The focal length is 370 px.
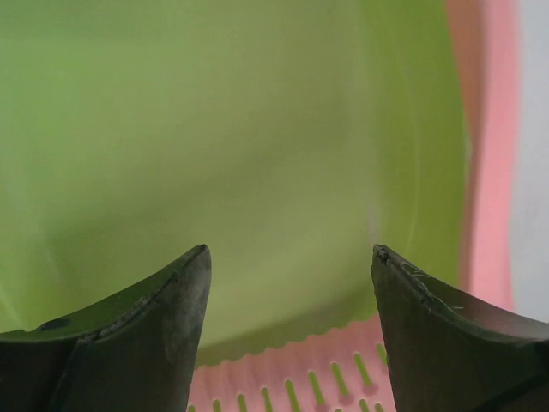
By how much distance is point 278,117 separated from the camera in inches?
10.12

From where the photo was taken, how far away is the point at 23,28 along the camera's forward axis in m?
0.194

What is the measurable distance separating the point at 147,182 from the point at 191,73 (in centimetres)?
7.3

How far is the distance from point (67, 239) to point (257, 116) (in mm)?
142

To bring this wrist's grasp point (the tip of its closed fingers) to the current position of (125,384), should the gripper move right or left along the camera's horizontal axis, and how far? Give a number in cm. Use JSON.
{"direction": "left", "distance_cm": 3.7}

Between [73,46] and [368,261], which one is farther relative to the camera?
[368,261]

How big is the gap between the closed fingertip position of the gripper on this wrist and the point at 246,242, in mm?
124

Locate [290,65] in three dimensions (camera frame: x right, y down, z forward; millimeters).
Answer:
(11, -95, 250)

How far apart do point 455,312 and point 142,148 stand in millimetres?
204

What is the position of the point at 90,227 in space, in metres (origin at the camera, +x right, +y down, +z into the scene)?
(-0.113, 0.013, 0.232)

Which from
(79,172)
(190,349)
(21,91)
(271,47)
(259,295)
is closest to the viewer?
(190,349)

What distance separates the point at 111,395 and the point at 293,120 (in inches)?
8.61

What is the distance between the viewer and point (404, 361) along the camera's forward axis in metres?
0.103

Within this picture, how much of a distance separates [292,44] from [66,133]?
0.150 meters

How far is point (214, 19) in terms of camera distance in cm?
22.7

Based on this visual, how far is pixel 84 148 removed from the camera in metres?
0.219

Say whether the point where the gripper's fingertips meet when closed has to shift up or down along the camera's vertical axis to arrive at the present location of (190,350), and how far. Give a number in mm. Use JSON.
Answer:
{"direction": "down", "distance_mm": 29}

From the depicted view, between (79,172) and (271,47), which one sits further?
(271,47)

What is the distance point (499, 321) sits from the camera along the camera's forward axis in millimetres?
70

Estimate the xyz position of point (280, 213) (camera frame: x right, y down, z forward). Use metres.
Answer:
(0.005, 0.005, 0.275)

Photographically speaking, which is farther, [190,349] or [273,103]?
[273,103]

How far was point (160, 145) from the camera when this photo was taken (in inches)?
9.23

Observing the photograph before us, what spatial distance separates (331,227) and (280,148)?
0.077 m

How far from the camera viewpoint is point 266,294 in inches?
11.26

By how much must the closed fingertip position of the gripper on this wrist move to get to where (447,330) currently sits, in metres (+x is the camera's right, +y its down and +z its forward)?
(0.029, 0.007, -0.076)

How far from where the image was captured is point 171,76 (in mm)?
226

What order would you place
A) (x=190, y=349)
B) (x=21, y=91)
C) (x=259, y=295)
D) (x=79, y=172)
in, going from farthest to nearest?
1. (x=259, y=295)
2. (x=79, y=172)
3. (x=21, y=91)
4. (x=190, y=349)
